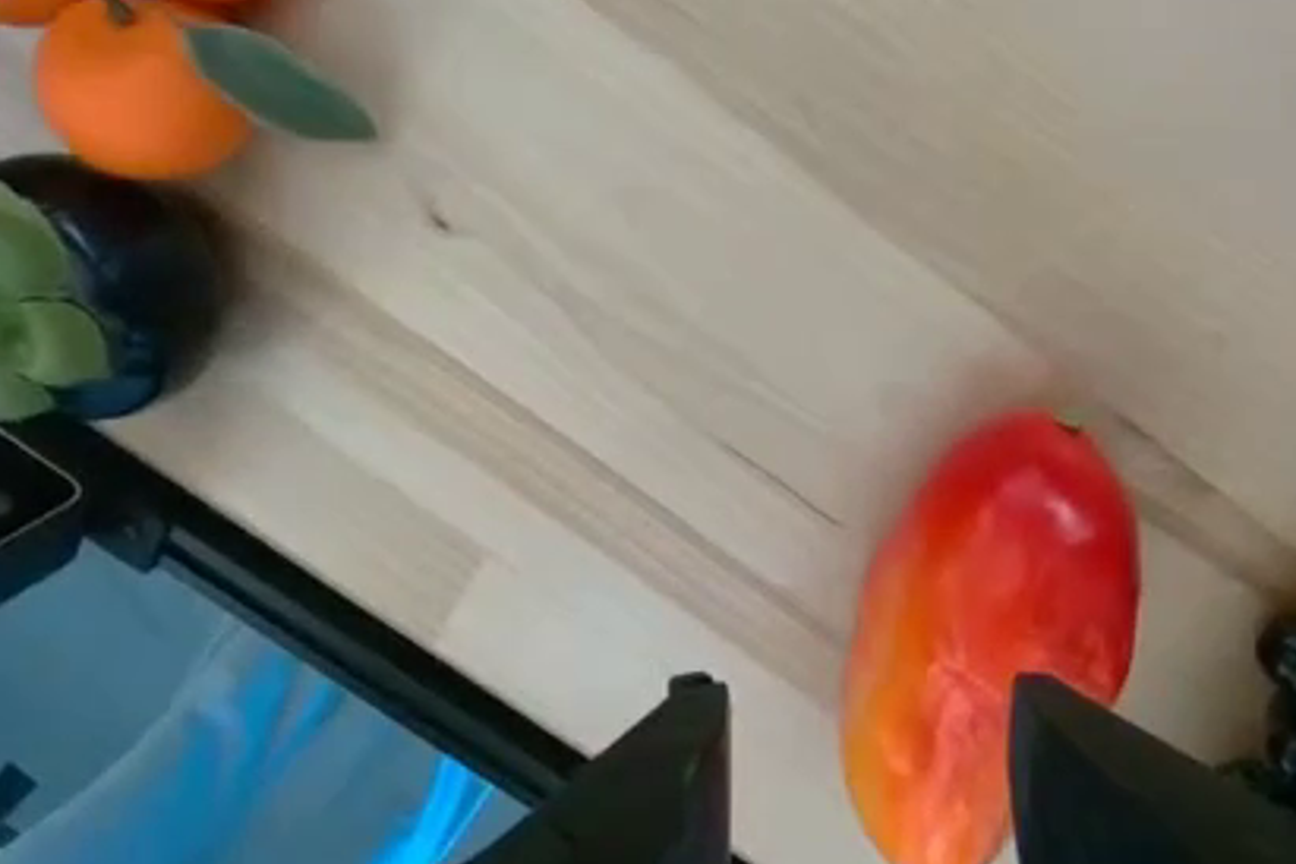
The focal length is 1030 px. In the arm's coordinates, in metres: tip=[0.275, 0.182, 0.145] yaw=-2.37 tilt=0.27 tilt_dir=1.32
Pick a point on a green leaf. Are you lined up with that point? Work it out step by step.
Green leaf: at (1, 244)
Spot straight below the gripper: (969, 324)
Offset right in the picture ≈ -0.203 m
Offset up in the picture ≈ 0.020 m
Picture right, in the arm's axes = (cos(yaw), sin(yaw)) = (cos(-2.37), sin(-2.37)) = (-0.717, -0.697)
Picture up, in the arm's axes = (-sin(yaw), cos(yaw)) = (0.697, -0.717)
Move = offset right × picture right + offset up × picture up = -0.203 × (-0.717, -0.697) + 0.020 × (0.697, -0.717) = (0.159, 0.127) m
New position = tip + move = (0.275, 0.182) + (0.159, 0.127) = (0.434, 0.309) m
Length of the move = √(0.159² + 0.127²) = 0.203 m
Lined up (within 0.02 m)? 0.203 ≥ 0.02, so no
